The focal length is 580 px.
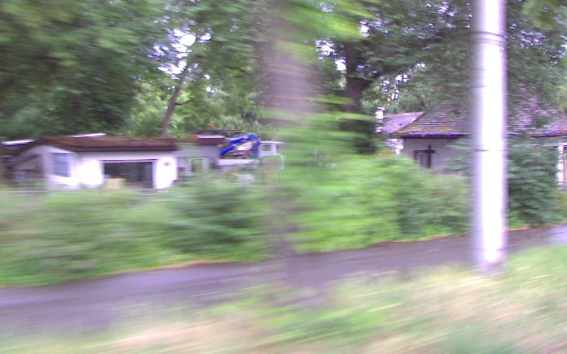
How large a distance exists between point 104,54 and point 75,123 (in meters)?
17.4

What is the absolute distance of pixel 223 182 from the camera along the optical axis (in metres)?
18.2

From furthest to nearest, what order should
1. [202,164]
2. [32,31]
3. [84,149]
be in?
1. [202,164]
2. [84,149]
3. [32,31]

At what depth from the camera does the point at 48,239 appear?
6.48 m

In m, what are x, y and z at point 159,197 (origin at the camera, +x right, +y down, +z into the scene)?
(-1.97, 0.32, 9.24)

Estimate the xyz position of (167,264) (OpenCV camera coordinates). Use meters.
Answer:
(-1.50, 1.09, 7.54)

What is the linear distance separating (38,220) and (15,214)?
1.64 ft

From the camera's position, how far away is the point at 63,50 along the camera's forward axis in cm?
1490

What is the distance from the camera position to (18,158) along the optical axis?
2145 cm

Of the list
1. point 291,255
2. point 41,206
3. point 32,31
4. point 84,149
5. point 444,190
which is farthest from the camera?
point 84,149

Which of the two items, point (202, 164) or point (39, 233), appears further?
point (202, 164)

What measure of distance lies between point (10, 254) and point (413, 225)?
268 inches

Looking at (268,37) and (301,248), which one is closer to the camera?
(268,37)

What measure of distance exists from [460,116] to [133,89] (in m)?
16.9

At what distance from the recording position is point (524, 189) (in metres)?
13.5

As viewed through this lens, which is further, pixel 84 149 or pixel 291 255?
pixel 84 149

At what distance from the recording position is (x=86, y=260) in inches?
264

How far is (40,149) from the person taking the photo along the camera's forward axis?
68.5 ft

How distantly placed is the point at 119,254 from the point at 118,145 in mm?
11645

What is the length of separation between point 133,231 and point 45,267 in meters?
1.39

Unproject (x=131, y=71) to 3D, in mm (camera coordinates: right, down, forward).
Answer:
(-4600, -3110, 17601)

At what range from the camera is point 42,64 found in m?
18.5

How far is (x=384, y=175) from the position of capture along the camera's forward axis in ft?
32.1
